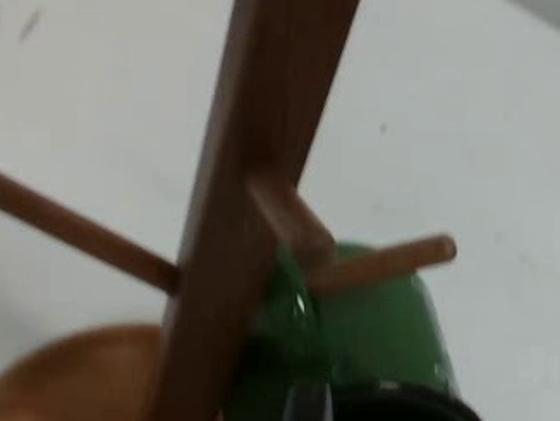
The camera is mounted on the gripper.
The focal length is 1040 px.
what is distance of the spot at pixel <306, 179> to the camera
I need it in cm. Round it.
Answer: 56 cm.
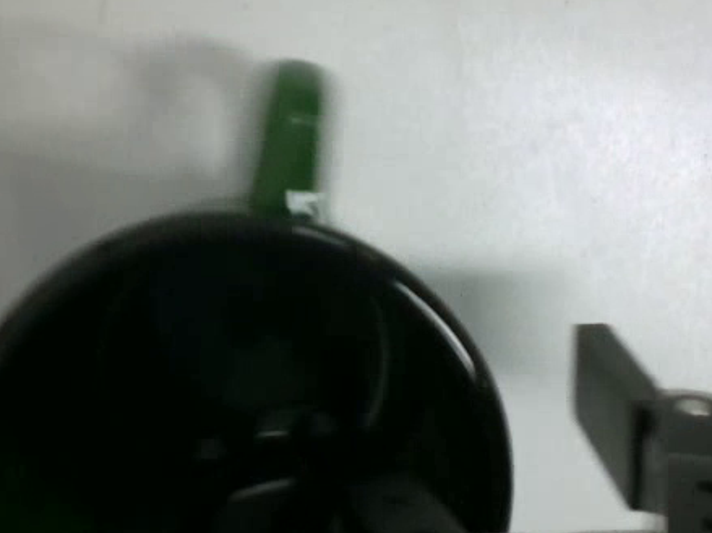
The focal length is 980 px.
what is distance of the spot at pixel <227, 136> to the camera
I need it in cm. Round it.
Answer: 22 cm.
